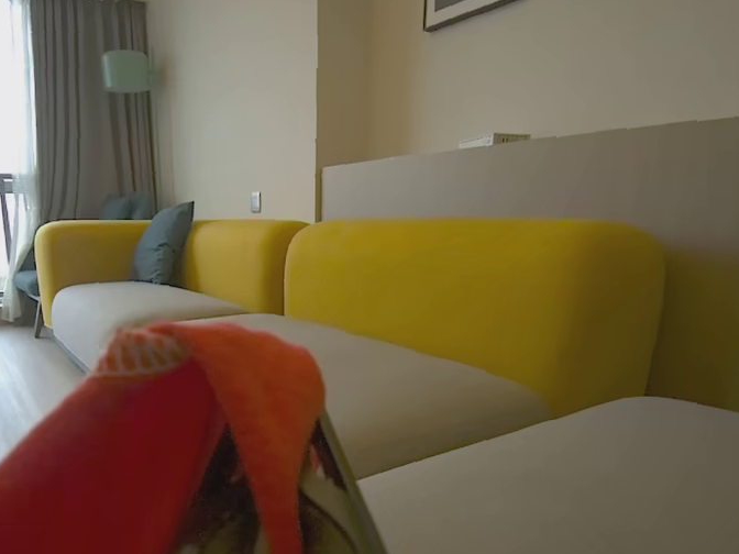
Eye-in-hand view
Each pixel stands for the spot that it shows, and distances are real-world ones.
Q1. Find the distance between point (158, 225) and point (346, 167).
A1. 1.06 m

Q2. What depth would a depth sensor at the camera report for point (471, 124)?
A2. 2.00 m

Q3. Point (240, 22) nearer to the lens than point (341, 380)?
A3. no

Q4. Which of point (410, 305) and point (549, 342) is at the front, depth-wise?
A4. point (549, 342)

